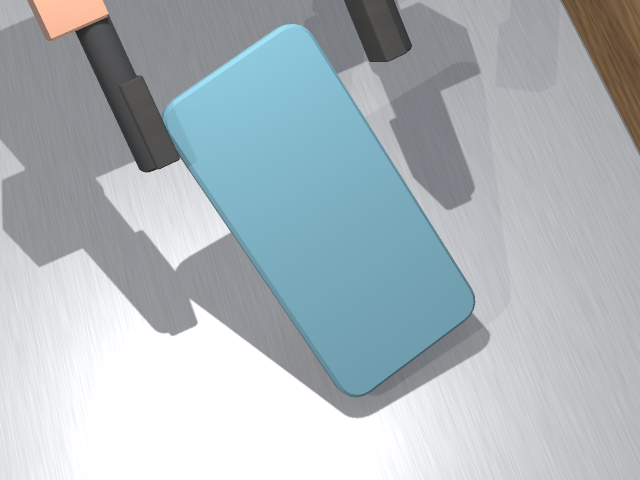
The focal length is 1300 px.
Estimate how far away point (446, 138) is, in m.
0.642
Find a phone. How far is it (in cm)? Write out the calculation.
Position in the image: (319, 209)
Opposite edges: (224, 64), (421, 353)
Apparent span = sqrt((421 - 224)^2 + (353 - 64)^2) = 350 px
True span: about 15.0 cm
Depth = focal length * true span / apparent span = 1300 * 15.0 / 350 = 55.7 cm
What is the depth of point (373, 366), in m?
0.555
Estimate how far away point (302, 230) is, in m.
0.539
